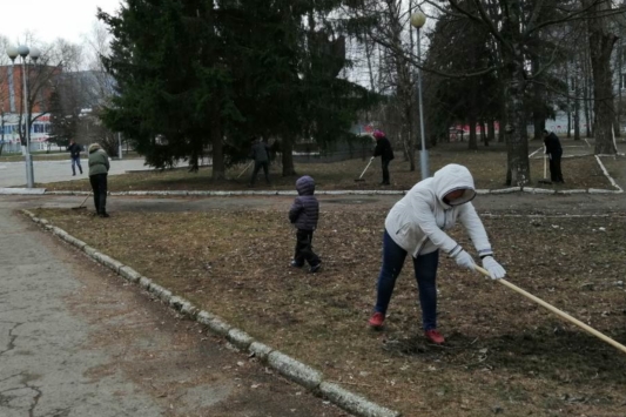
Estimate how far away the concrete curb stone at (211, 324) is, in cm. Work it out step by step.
Edges: (197, 313), (228, 332)
Physical size ≈ 35.4 cm
Size in the image = √((228 − 197)² + (332 − 313)²) = 36 px
Focal length ≈ 580 px
Distance from the camera = focal length × physical size ÷ size in the image = 580 × 35.4 ÷ 36 = 570.3 cm
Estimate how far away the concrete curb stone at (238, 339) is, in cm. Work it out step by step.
Edges: (228, 331), (250, 345)
Physical size ≈ 23.5 cm
Size in the image = √((250 − 228)² + (345 − 331)²) = 26 px
Distance from the camera = focal length × physical size ÷ size in the image = 580 × 23.5 ÷ 26 = 524.2 cm
